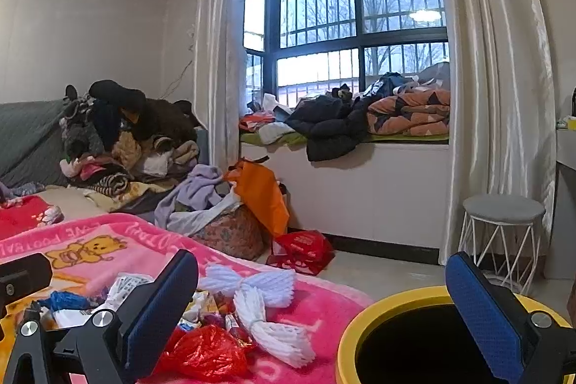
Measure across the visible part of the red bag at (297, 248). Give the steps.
Physical size ~ 33.4 cm
Edge pixels: (272, 242), (332, 258)
Apparent size = sqrt((332 - 272)**2 + (258 - 242)**2) = 62 px
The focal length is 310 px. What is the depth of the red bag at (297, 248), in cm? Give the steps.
Distance = focal length * physical size / apparent size = 310 * 33.4 / 62 = 167.0 cm
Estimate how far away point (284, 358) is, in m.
0.261
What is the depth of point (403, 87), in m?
1.518
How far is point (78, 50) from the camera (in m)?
1.694
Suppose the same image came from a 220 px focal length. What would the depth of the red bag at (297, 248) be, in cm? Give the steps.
Distance = focal length * physical size / apparent size = 220 * 33.4 / 62 = 118.5 cm
